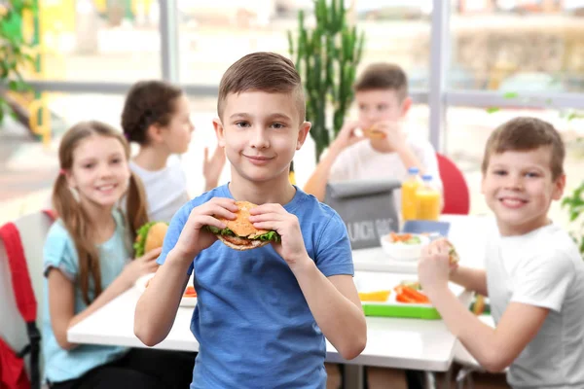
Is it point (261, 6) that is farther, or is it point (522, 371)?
point (261, 6)

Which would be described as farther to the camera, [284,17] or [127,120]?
[284,17]

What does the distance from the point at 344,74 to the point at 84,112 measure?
76.0 inches

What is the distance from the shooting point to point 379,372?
233cm

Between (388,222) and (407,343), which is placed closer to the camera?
(407,343)

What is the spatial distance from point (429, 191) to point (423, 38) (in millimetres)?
1648

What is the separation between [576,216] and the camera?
3250 millimetres

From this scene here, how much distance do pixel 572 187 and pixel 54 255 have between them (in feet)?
8.49

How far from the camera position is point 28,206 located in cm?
530

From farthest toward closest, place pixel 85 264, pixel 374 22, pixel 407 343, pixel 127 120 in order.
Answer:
1. pixel 374 22
2. pixel 127 120
3. pixel 85 264
4. pixel 407 343

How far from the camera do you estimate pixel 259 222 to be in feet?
3.88

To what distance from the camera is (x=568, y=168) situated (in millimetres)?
3650

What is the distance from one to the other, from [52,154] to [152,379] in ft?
10.9

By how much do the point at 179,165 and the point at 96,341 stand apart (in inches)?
53.8

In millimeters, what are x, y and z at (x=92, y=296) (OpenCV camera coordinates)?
(-568, 290, 2113)

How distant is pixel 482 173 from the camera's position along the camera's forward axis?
2.05m

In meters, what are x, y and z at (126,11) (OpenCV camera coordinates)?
(-1.04, -1.15, 4.64)

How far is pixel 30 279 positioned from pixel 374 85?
4.92 feet

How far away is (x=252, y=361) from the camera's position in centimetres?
129

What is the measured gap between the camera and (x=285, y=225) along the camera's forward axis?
1185 millimetres

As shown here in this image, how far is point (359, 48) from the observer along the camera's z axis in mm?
3645

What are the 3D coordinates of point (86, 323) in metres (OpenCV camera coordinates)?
(-0.50, 0.31, 1.79)

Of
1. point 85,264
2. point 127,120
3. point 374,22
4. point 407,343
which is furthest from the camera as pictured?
point 374,22
